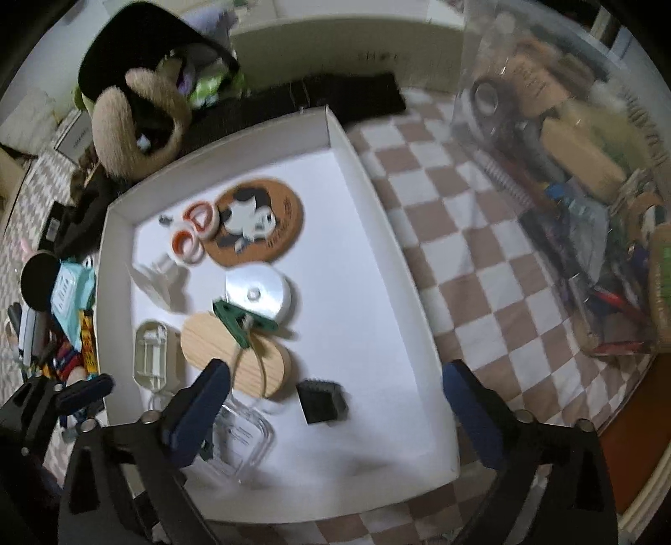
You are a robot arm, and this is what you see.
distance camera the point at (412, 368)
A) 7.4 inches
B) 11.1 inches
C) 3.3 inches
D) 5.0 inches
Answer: A
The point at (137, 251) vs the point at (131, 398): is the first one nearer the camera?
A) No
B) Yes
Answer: A
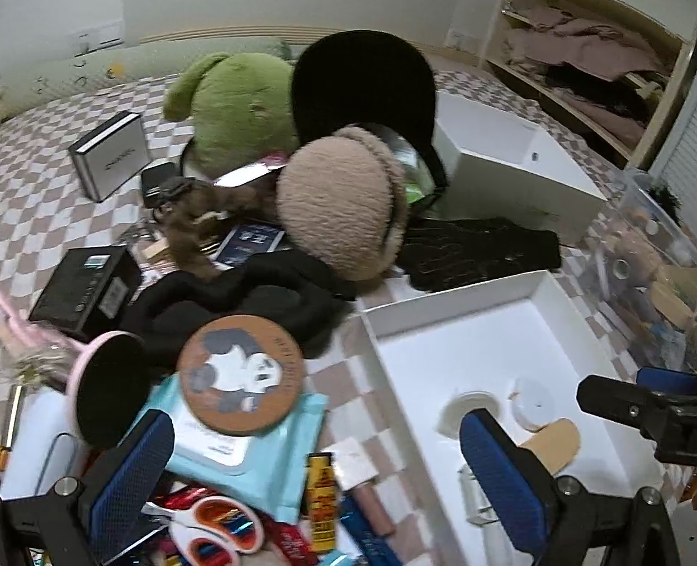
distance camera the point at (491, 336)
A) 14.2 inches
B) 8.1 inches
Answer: A
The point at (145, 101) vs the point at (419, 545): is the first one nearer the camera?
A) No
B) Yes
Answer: A
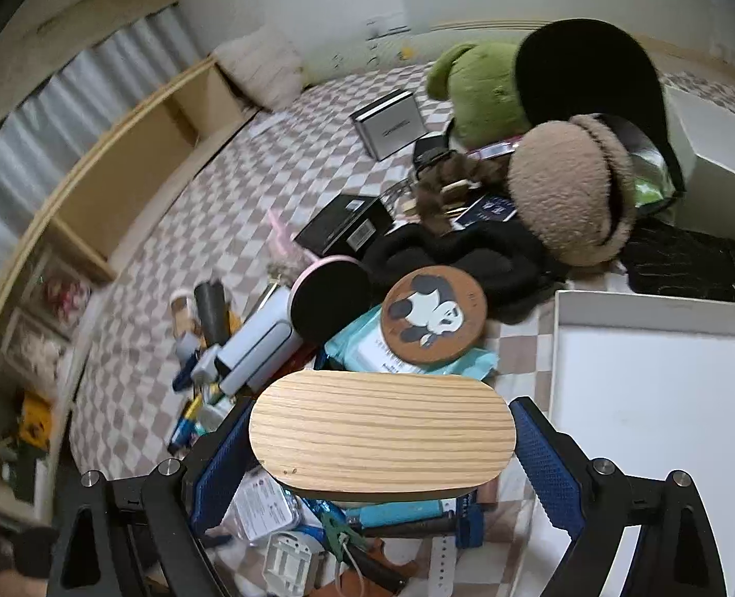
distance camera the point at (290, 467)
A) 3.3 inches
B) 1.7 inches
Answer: A
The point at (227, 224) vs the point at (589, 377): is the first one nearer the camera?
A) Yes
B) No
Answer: B
